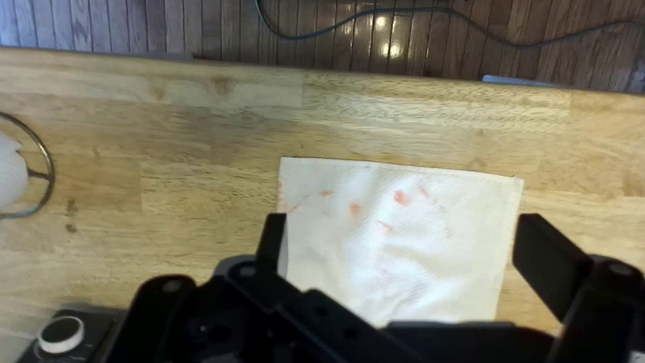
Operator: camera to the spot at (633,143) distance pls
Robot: About 18.3 in from the camera.
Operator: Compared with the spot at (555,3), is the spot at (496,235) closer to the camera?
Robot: yes
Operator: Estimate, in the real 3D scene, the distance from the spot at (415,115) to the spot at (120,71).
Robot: It comes to 12.4 in.
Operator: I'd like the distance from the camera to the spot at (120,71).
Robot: Depth: 17.5 in.
